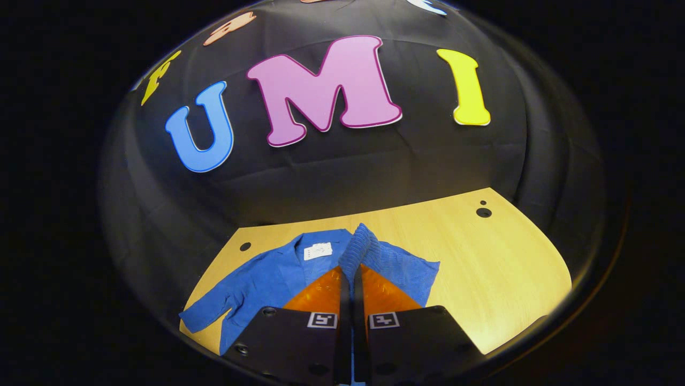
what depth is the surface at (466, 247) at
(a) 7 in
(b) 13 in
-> b
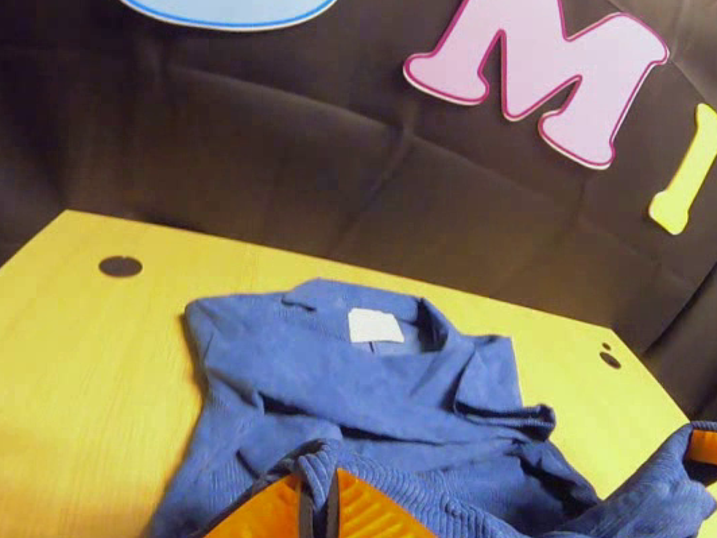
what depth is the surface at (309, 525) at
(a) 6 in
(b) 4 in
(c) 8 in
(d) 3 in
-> b
